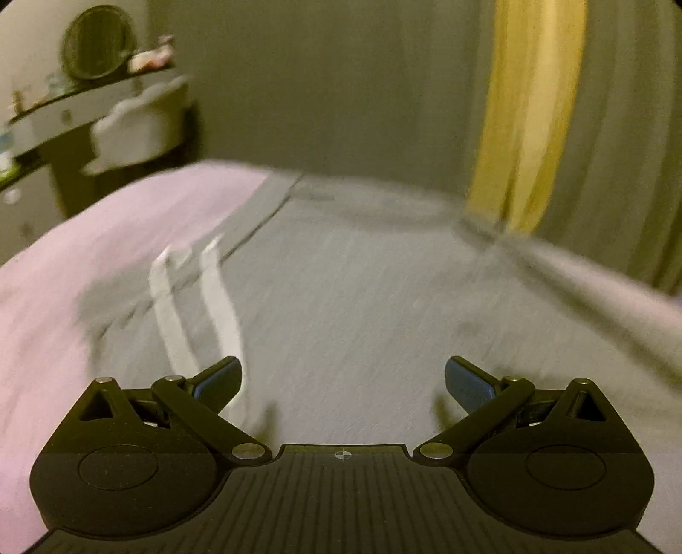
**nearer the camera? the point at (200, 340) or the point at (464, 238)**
the point at (200, 340)

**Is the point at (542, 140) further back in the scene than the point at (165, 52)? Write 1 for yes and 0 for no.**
0

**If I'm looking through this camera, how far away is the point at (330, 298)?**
26.7 centimeters

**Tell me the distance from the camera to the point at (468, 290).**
28.9 centimeters

